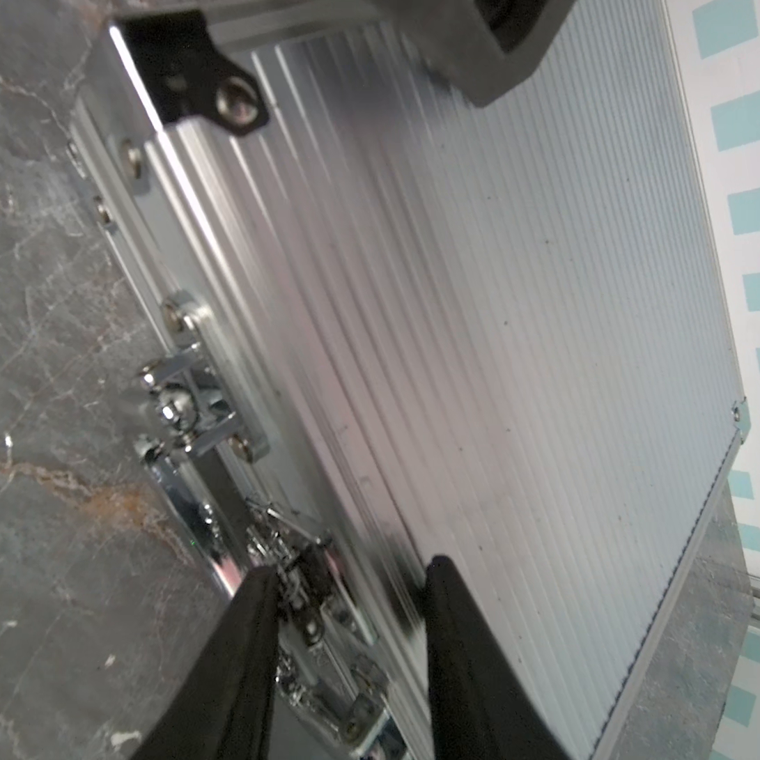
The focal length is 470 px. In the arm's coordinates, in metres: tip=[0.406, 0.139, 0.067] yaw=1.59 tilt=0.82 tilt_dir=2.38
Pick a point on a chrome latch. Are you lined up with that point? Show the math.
Chrome latch: pixel (302, 571)
Where the gripper would land if it went straight down: (347, 603)
Offset right in the picture ≈ -0.007 m
Offset up in the picture ≈ 0.005 m
Picture right, in the arm's axes = (cos(yaw), sin(yaw)) = (cos(1.59), sin(1.59)) = (-0.019, 1.000)
Picture up, in the arm's axes = (-sin(yaw), cos(yaw)) = (-1.000, -0.019)
Move = offset right × picture right + offset up × picture up = -0.007 × (-0.019, 1.000) + 0.005 × (-1.000, -0.019) = (-0.005, -0.007) m
Goal = tip + move = (0.406, 0.139) + (-0.005, -0.007) = (0.401, 0.132) m
Length of the move = √((-0.005)² + (-0.007)²) = 0.009 m
Lined up (within 0.02 m)? 0.009 < 0.02, so yes
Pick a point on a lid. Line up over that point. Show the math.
Lid: pixel (520, 292)
Where the gripper would land if it went straight down: (347, 603)
Offset right in the picture ≈ 0.051 m
Offset up in the picture ≈ 0.064 m
Picture right, in the arm's axes = (cos(yaw), sin(yaw)) = (cos(1.59), sin(1.59)) = (-0.019, 1.000)
Picture up, in the arm's axes = (-sin(yaw), cos(yaw)) = (-1.000, -0.019)
Move = offset right × picture right + offset up × picture up = 0.051 × (-0.019, 1.000) + 0.064 × (-1.000, -0.019) = (-0.065, 0.050) m
Goal = tip + move = (0.406, 0.139) + (-0.065, 0.050) = (0.341, 0.189) m
Length of the move = √((-0.065)² + 0.050²) = 0.082 m
Lined up before moving (within 0.02 m)? 0.082 ≥ 0.02, so no
